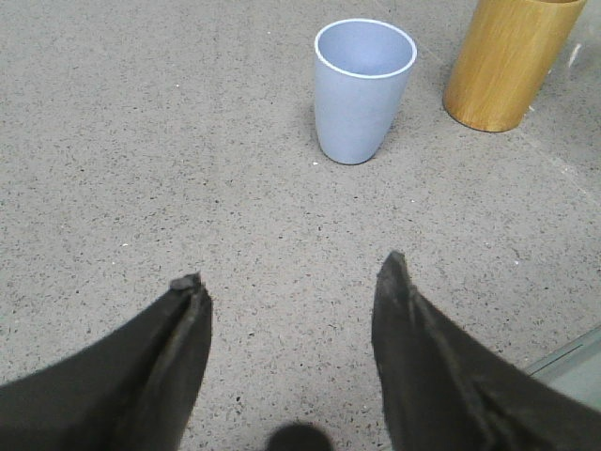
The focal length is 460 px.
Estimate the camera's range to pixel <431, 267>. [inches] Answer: 14.0 in
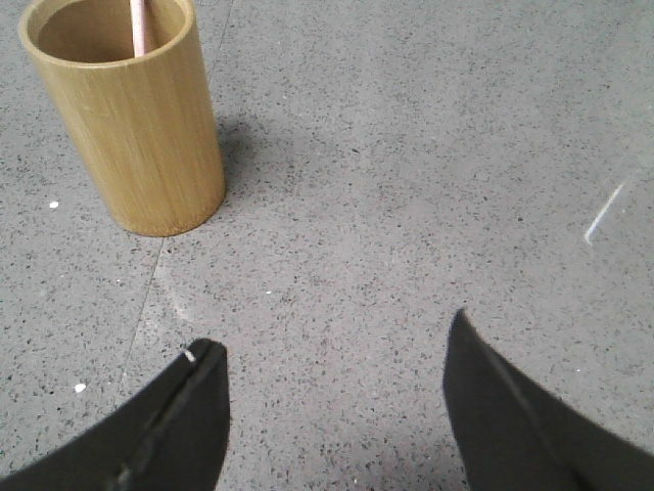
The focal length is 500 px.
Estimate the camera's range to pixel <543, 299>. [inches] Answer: 12.2 in
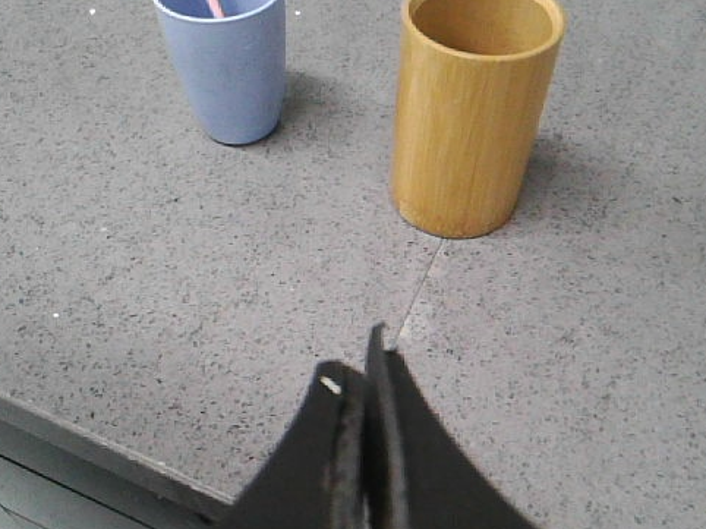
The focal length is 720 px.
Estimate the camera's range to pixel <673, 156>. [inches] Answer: 18.9 in
